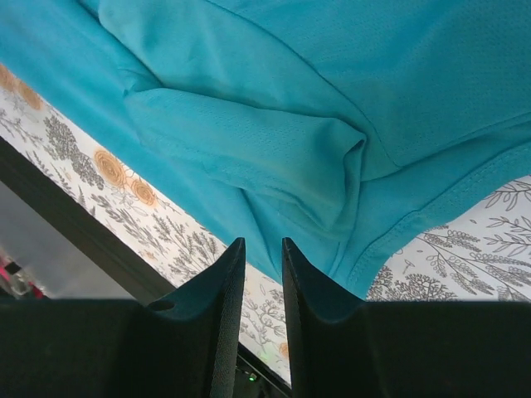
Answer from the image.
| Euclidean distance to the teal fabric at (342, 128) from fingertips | 3 inches |
